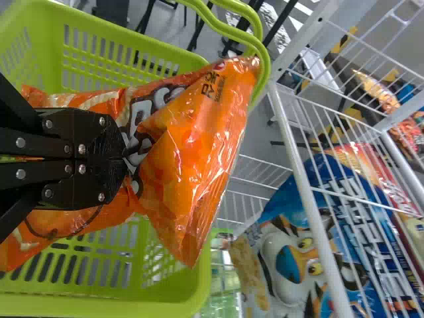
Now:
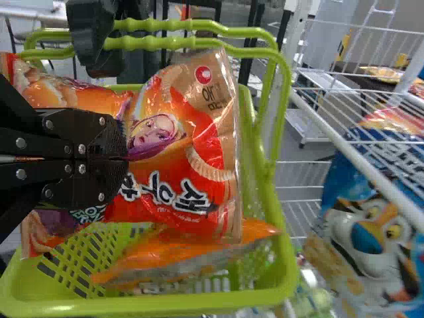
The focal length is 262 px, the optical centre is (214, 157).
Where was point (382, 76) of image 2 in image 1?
[368, 88]
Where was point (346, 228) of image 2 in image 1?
[276, 248]
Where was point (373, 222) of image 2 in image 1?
[303, 253]
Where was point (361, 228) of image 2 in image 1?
[289, 253]
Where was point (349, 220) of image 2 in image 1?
[282, 241]
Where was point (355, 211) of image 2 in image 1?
[291, 234]
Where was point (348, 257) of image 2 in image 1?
[267, 274]
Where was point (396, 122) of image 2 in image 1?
[361, 164]
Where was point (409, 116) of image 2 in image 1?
[375, 160]
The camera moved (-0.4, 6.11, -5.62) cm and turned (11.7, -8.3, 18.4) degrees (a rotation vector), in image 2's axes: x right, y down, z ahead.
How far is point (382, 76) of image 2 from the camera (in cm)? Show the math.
Same point in image 1: (368, 88)
Lens distortion: small
Without the rotation = (368, 88) rotated by (-11.7, 8.3, -18.4) degrees = (390, 86)
Disparity in y = 86 - 76 = 10 px
Pixels from centre = 86 - 157 = -71 px
Depth = (focal length · move down - pixels from centre · move ahead) / disparity = (262 · 6.11 - (-71) · (-5.62)) / 10 = (1600.82 - 399.02) / 10 = 1201.8 / 10 = 120.2 cm
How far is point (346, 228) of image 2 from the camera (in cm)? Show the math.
Same point in image 1: (276, 248)
Lens distortion: small
Without the rotation = (276, 248) rotated by (-11.7, 8.3, -18.4) degrees = (365, 284)
Disparity in y = 284 - 228 = 56 px
Pixels from centre = 284 - 157 = 127 px
Depth = (focal length · move down - pixels from centre · move ahead) / disparity = (262 · 6.11 - 127 · (-5.62)) / 56 = (1600.82 - (-713.74)) / 56 = 2314.56 / 56 = 41.3 cm
